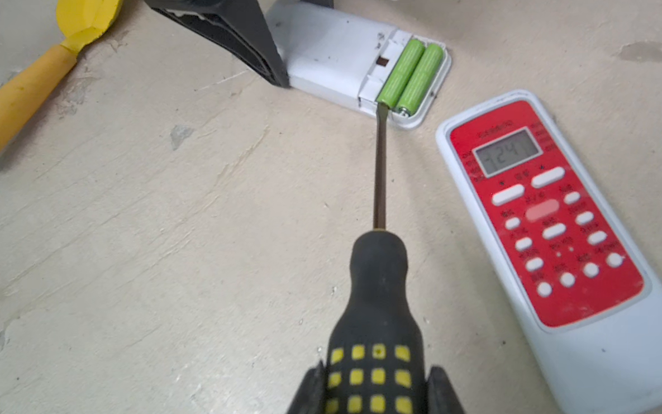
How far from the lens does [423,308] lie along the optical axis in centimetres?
17.2

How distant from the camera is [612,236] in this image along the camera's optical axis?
5.53 inches

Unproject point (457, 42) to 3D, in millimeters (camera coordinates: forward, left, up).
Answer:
(217, -77, 94)

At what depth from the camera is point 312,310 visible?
7.39 inches

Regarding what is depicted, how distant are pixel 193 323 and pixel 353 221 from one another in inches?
3.73

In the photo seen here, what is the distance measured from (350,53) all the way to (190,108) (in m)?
0.117

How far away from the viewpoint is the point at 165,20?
1.012ft

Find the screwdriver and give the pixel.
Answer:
(380, 175)

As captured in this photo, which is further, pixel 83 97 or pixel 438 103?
pixel 83 97

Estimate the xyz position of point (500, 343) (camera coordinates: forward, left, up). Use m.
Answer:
(0.157, -0.073, -0.054)

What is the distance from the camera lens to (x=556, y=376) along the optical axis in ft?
0.441

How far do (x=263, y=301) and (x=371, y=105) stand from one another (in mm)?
112

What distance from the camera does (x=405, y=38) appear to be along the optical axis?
21.4cm

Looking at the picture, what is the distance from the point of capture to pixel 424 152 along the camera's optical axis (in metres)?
0.198

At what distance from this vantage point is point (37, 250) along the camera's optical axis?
25.7cm

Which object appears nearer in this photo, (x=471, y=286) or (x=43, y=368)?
(x=471, y=286)

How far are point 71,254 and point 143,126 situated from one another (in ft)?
0.280

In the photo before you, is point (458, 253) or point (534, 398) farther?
point (458, 253)
